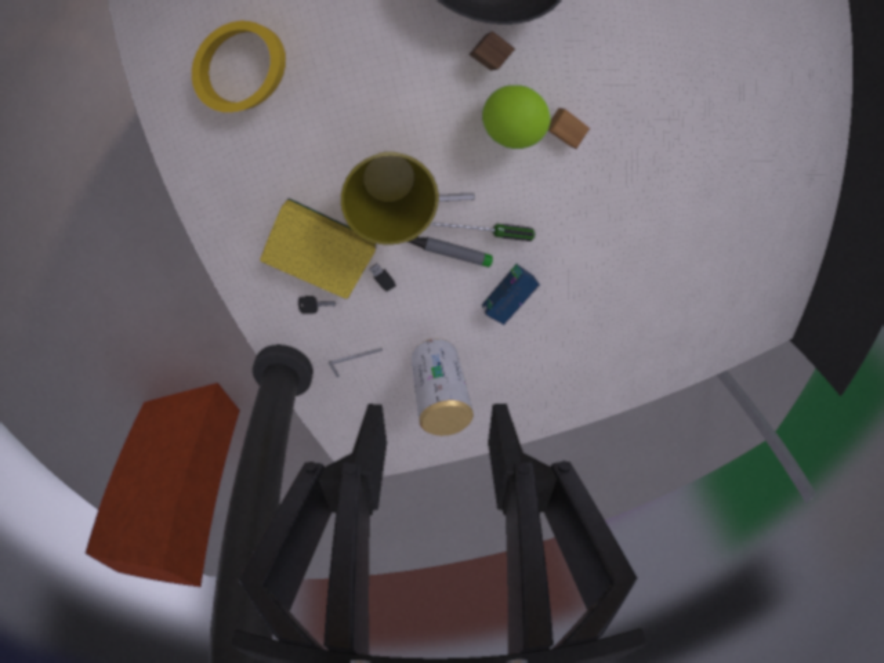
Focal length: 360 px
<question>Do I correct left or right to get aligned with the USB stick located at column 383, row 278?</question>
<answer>left</answer>
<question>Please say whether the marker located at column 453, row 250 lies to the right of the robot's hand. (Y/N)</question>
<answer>Y</answer>
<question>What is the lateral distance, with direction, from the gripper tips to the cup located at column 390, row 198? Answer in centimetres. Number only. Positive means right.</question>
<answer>-5.0</answer>
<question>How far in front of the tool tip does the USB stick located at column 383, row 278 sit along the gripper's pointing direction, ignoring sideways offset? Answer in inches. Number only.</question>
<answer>11.2</answer>
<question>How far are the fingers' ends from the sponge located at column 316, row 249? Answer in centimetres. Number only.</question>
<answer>28.0</answer>
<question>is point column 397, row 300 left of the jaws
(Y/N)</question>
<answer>Y</answer>
